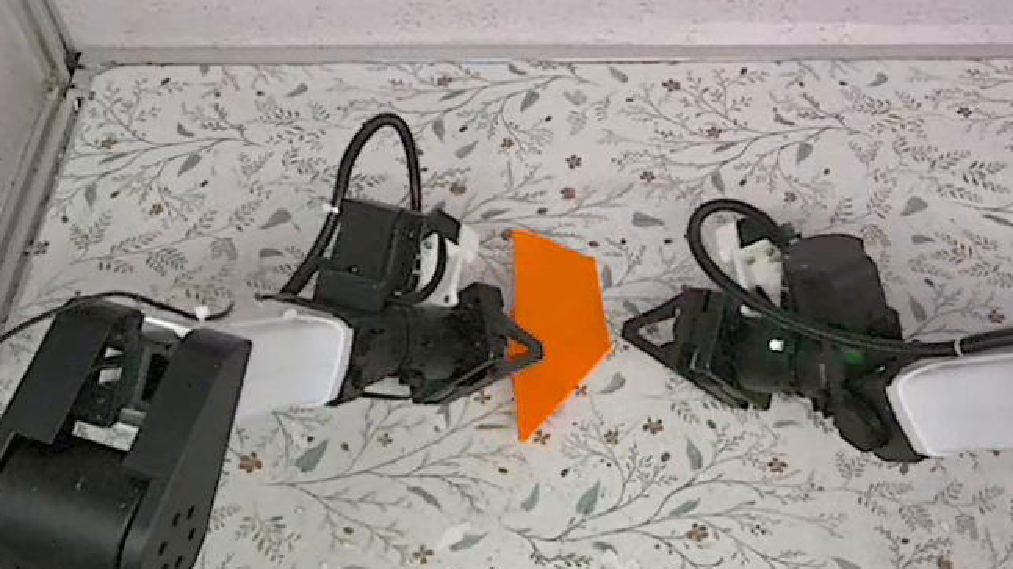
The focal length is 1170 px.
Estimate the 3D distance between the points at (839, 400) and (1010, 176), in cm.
46.2
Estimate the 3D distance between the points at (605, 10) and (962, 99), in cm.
38.5
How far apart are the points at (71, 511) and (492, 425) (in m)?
0.496
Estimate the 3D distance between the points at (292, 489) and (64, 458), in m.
0.426
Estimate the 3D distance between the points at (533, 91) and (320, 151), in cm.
22.6
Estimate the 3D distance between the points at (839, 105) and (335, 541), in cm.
65.3
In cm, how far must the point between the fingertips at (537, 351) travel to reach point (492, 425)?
7.3
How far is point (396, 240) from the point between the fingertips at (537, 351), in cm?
20.1
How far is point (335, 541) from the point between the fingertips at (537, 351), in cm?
21.8
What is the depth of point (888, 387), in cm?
73.5
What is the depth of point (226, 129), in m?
1.180
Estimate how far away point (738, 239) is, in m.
0.939
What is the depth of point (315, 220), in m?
1.104
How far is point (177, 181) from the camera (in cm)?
114.0
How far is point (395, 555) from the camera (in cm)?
89.9
